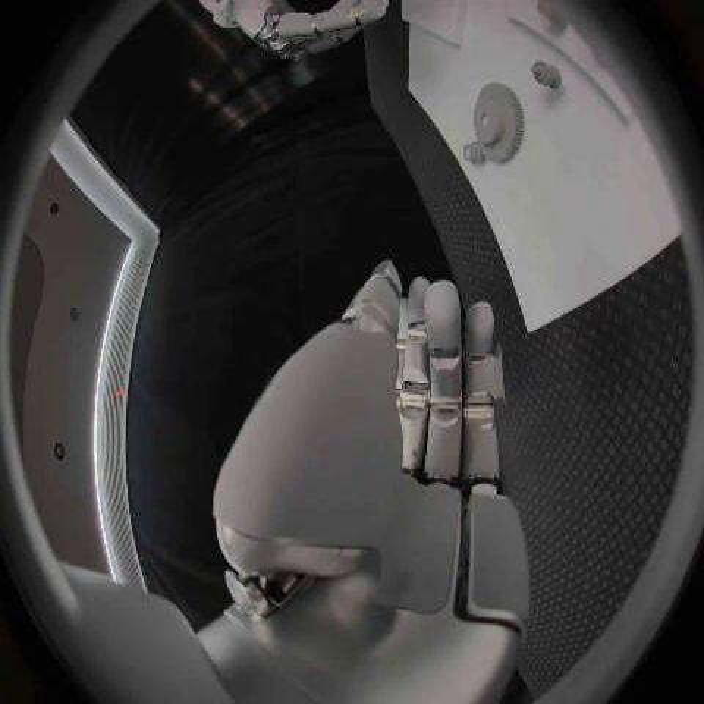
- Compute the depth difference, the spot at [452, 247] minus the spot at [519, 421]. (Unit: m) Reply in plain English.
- The gap is 0.098 m.
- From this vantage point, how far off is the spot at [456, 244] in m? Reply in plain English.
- Estimated at 0.262 m.
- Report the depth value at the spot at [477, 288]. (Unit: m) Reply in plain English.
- Depth: 0.234 m.
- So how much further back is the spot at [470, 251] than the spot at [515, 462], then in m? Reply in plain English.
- by 0.044 m
